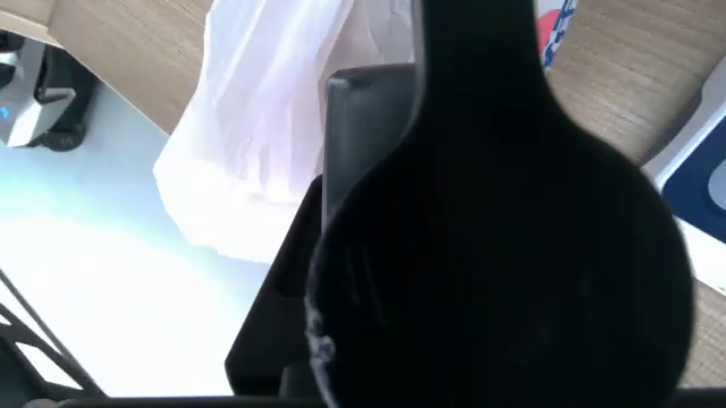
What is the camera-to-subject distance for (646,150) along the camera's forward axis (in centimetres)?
20.6

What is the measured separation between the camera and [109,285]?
4.655ft

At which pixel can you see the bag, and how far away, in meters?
(272, 125), 0.236 meters

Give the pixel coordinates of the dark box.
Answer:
(374,125)

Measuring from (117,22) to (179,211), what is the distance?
28.7cm

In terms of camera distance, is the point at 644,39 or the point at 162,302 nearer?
the point at 644,39

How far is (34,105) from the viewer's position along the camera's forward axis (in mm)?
1291

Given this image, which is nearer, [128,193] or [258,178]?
[258,178]

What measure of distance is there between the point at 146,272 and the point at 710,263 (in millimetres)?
1532

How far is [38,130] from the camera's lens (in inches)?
53.51

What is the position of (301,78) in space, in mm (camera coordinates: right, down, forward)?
(-40, -83, 247)

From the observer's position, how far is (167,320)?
1295mm

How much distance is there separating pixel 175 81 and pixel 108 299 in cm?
143.0

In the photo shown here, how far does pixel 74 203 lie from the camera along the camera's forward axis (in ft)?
4.953

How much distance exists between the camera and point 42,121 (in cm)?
134.8

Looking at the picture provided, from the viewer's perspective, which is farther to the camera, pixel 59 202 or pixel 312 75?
pixel 59 202

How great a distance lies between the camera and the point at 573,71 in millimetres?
222

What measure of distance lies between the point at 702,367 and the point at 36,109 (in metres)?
1.776

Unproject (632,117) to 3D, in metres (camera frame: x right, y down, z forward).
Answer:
(0.155, -0.049, 0.210)
